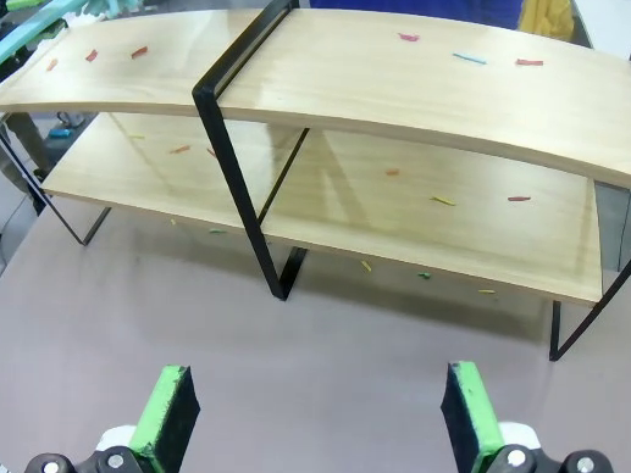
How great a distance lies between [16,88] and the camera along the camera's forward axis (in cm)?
48.5

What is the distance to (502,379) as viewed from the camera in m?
0.522

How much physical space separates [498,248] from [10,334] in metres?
0.800

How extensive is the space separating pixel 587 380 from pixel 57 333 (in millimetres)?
822

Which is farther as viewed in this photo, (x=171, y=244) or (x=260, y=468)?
(x=171, y=244)

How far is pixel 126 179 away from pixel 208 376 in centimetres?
30.6

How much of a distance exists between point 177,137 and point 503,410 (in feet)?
1.979

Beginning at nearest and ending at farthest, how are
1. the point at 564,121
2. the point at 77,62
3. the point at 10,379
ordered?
the point at 564,121
the point at 77,62
the point at 10,379

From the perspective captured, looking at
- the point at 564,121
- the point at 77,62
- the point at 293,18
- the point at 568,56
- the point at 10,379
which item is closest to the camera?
the point at 564,121

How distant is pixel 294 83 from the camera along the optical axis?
368 millimetres

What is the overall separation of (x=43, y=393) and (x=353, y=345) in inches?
19.70

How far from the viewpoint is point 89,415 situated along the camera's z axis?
1.832 ft

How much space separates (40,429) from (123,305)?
0.251 metres

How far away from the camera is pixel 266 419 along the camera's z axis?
1.753 feet

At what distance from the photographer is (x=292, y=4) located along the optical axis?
1.480 ft

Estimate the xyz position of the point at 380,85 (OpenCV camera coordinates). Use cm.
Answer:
(5.4, -12.7, 35.3)

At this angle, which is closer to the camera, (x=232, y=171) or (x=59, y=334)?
(x=232, y=171)

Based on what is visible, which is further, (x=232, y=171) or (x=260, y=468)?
(x=260, y=468)

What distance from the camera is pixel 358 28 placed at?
0.417m

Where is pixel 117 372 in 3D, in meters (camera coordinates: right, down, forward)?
(-0.298, 0.202, 0.596)

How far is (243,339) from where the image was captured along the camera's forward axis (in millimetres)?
606

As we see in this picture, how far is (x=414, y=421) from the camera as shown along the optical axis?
0.509 m

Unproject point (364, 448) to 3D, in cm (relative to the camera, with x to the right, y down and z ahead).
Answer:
(6.1, 26.0, 49.8)
